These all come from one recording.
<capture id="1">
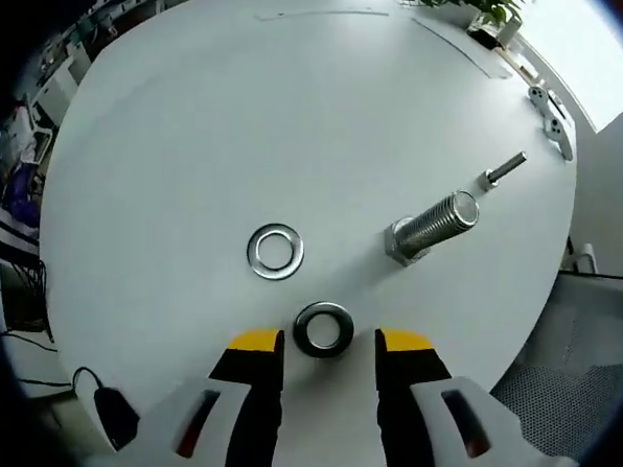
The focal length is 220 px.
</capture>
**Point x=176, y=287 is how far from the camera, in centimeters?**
12.9

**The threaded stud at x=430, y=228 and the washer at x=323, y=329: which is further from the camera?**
washer

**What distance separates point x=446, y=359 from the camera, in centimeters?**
12.6

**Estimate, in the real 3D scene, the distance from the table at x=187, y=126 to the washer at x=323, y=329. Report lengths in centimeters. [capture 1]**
20.1

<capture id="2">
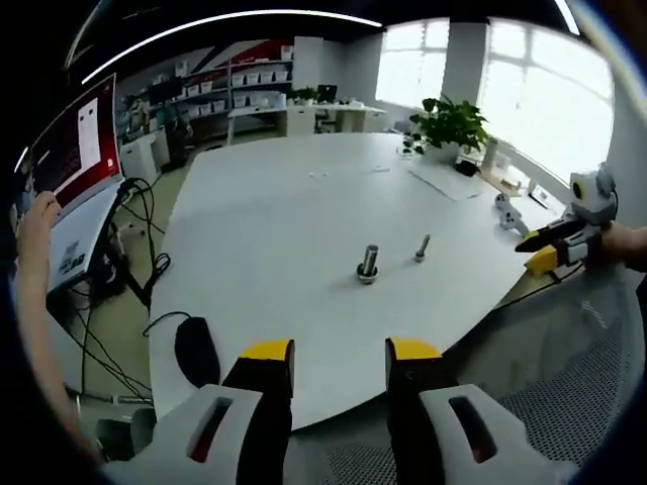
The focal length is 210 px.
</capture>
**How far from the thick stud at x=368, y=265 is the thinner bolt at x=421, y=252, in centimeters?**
12.5

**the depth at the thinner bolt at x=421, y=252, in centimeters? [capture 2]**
38.4

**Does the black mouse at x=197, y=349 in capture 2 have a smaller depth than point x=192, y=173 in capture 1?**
no

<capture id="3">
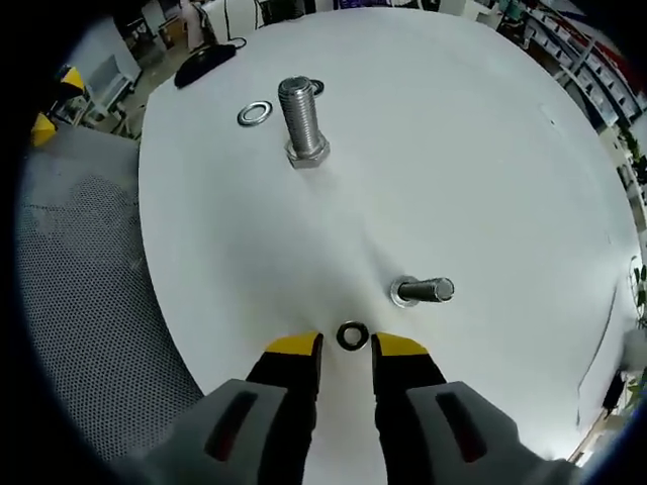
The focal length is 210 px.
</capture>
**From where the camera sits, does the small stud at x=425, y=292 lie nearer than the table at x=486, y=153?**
yes

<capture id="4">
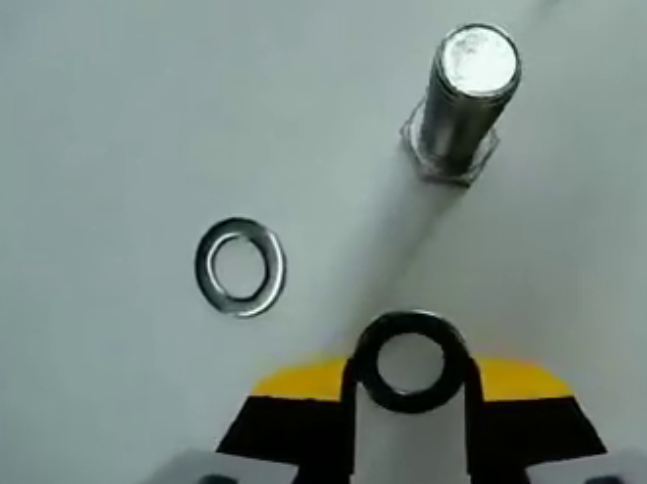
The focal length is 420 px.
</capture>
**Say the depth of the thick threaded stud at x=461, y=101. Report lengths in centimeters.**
7.7

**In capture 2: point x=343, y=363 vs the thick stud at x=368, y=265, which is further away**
thick stud at x=368, y=265

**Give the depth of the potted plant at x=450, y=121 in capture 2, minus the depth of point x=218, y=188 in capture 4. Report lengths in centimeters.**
63.0

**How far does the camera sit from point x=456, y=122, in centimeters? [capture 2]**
77.1

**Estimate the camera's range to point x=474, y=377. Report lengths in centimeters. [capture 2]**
22.1

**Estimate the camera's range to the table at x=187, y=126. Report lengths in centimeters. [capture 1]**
16.2

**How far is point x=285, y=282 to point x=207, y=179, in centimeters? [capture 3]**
11.3

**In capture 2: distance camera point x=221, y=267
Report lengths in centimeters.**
35.5

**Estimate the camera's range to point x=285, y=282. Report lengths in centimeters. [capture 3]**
13.2

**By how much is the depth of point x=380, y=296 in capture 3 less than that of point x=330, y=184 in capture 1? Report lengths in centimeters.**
2.6

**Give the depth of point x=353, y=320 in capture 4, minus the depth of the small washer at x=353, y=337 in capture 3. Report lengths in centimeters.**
2.4

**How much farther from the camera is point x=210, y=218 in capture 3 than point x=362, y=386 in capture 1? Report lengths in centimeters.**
2.3

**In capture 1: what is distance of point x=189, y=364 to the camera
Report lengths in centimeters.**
11.5

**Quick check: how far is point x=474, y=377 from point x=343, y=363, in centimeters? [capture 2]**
20.1

